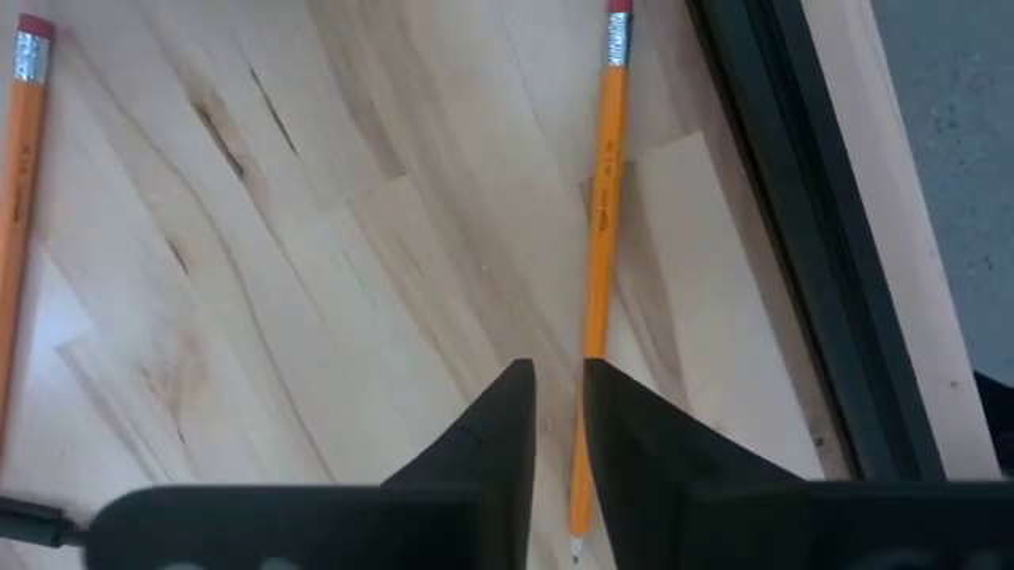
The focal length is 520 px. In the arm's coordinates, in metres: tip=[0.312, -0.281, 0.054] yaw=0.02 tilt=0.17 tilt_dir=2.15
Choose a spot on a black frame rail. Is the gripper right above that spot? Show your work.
Black frame rail: pixel (824, 271)
Going straight down, the gripper lands at: (559, 302)
Error right in the image ≈ 0.077 m
Error up in the image ≈ 0.014 m
Image right, in the arm's axes = (cos(yaw), sin(yaw)) = (cos(0.02), sin(0.02)) = (1.000, 0.020)
Image up, in the arm's axes = (-sin(yaw), cos(yaw)) = (-0.020, 1.000)
Move = error right × image right + error up × image up = 0.077 × (1.000, 0.020) + 0.014 × (-0.020, 1.000) = (0.077, 0.016) m
Target = tip + move = (0.312, -0.281) + (0.077, 0.016) = (0.389, -0.265) m
Distance to move = √(0.077² + 0.016²) = 0.079 m
Lined up (within 0.02 m)? 0.079 ≥ 0.02, so no
